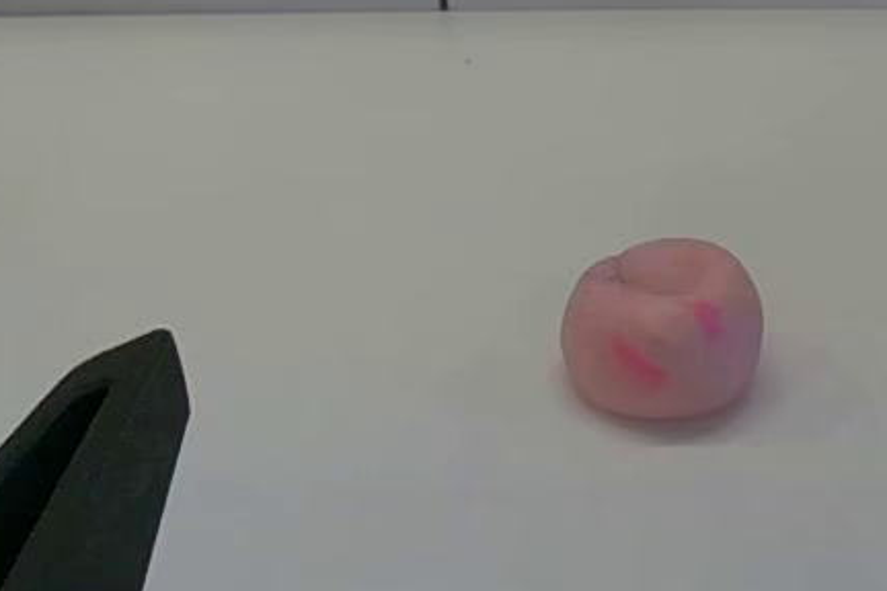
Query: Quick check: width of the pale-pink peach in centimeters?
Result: about 6.1 centimetres
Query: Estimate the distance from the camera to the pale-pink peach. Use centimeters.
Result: about 39.2 centimetres
